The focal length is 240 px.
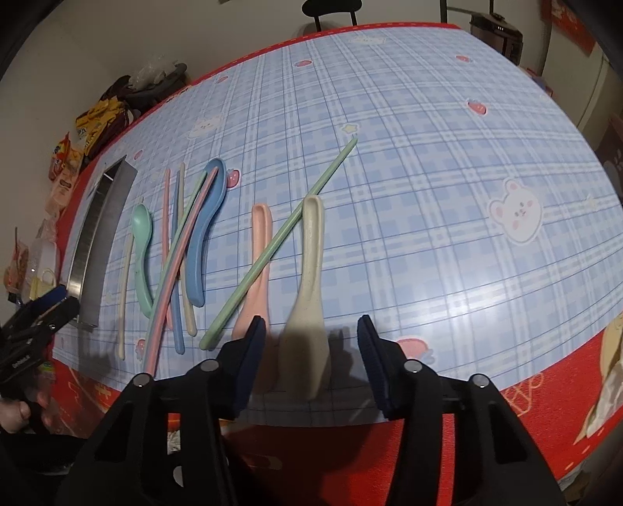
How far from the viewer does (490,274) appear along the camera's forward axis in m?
0.14

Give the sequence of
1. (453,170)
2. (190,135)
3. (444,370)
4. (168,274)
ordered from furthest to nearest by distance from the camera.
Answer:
1. (190,135)
2. (168,274)
3. (453,170)
4. (444,370)

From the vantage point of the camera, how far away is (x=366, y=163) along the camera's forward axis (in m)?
0.19

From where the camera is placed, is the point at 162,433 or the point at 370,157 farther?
the point at 370,157

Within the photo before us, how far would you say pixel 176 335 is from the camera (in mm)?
183

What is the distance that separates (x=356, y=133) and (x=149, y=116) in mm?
549

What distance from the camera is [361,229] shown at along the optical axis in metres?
0.18

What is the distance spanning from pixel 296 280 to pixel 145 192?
283mm

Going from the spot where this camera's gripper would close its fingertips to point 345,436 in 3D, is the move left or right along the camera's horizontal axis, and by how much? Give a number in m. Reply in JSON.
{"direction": "right", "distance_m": 0.023}

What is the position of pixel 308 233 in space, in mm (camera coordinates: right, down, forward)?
(-1, -19, 178)

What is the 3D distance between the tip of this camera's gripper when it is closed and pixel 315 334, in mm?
24

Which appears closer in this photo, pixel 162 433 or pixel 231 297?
pixel 162 433

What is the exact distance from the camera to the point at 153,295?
0.22 m

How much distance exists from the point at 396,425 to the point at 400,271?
10.8 centimetres

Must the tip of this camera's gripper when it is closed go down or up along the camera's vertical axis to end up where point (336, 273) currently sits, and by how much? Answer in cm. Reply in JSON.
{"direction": "up", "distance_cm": 2.6}

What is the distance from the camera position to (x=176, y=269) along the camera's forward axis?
0.20 metres

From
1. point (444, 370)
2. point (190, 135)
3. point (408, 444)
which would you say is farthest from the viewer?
point (190, 135)

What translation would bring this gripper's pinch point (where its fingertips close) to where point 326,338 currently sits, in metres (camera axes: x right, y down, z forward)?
(0.010, 0.017, 0.024)

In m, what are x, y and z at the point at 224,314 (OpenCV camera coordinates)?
(-0.068, 0.044, 0.179)

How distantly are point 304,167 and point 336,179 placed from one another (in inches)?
1.37

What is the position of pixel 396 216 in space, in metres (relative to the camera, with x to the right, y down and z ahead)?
(0.065, -0.032, 0.172)

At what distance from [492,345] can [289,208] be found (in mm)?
193

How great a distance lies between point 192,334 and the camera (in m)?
0.18

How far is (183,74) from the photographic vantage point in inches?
30.75

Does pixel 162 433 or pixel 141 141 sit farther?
pixel 141 141

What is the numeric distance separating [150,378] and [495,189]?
0.25m

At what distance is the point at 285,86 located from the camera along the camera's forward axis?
0.28 metres
